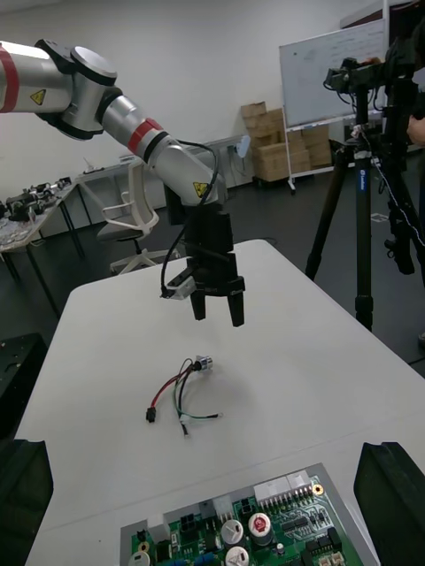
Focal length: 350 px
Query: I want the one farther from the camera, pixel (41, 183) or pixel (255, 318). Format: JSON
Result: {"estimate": "pixel (41, 183)"}
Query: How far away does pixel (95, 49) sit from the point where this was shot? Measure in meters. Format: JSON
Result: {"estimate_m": 4.19}
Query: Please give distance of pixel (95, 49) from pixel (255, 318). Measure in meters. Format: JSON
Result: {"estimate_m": 4.70}
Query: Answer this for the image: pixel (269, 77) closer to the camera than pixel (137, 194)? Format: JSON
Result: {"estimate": false}
